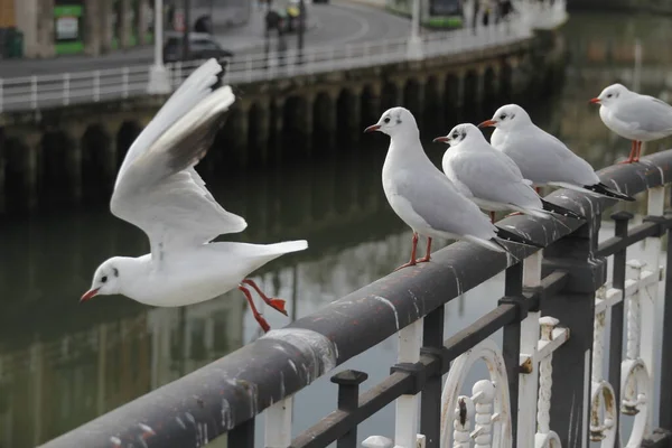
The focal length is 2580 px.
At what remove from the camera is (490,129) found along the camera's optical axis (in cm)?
4823

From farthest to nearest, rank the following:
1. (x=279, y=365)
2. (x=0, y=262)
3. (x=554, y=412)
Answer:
1. (x=0, y=262)
2. (x=554, y=412)
3. (x=279, y=365)

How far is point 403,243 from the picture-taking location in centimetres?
3460

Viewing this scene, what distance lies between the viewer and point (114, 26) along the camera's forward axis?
5561 centimetres

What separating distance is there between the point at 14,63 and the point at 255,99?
17.8ft

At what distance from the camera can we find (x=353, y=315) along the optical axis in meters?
4.08

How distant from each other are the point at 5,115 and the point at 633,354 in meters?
29.8

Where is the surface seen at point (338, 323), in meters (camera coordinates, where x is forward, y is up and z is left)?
(4.02, -0.15, 0.00)

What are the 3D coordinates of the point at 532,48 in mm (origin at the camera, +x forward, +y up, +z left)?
(64659, 4398, -4931)

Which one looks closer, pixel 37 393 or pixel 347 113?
pixel 37 393

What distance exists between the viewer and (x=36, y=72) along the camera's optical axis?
4547 cm

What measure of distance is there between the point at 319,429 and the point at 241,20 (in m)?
64.7

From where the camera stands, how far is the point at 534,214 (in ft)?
18.8

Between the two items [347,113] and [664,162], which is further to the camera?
[347,113]

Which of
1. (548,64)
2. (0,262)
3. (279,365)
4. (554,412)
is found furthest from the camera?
(548,64)

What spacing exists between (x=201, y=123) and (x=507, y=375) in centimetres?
123

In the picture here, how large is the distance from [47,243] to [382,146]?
57.7 ft

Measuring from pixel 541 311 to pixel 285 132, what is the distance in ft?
141

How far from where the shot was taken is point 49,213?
36.2m

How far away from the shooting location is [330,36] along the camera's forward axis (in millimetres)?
63428

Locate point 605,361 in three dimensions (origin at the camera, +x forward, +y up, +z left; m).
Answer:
(21.02, -1.12, -2.20)

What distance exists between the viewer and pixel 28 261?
31.0m
